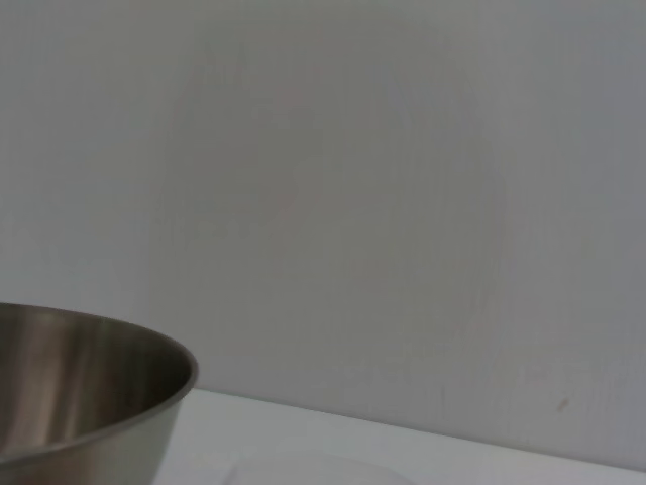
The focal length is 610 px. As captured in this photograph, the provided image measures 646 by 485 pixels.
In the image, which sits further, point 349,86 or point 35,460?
point 349,86

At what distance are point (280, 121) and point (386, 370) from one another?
209mm

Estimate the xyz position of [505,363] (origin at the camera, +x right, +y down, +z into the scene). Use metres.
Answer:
(0.131, 0.089, 0.458)

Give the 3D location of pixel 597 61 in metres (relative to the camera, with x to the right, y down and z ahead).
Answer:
(0.180, -0.123, 0.416)

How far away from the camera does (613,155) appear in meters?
0.423

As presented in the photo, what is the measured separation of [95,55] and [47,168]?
0.336 ft

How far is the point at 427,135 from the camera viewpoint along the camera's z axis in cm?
44.6

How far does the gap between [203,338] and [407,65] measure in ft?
0.887

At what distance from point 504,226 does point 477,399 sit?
133mm

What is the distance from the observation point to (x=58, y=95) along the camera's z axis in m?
0.503

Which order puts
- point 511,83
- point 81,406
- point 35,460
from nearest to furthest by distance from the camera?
point 35,460 < point 81,406 < point 511,83

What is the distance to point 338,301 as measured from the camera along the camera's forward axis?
47.9 centimetres

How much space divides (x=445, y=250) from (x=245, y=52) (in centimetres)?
21.2

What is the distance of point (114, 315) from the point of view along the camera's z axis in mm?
522

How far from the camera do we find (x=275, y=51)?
461mm

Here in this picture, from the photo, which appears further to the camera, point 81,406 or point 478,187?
point 478,187

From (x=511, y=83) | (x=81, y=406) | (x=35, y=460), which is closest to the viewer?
(x=35, y=460)

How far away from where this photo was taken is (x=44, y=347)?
1.004 feet

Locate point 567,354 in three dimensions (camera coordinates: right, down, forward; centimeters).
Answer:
(17.3, 8.0, 44.8)

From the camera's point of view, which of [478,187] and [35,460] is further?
[478,187]

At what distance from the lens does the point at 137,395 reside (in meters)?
0.292

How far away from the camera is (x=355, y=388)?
48.5cm

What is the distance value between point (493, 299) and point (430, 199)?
0.087 metres
